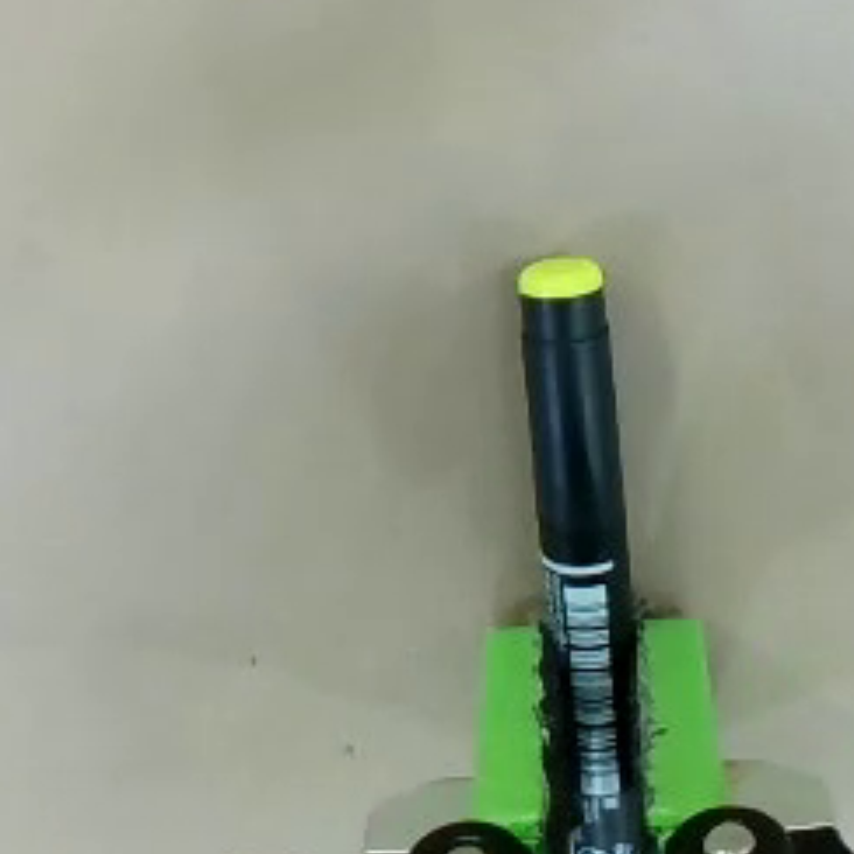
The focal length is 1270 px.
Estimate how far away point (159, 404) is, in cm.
15.2
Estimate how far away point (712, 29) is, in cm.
13.4
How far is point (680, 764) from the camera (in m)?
0.119
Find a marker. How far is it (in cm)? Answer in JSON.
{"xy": [596, 785], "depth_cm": 14.0}
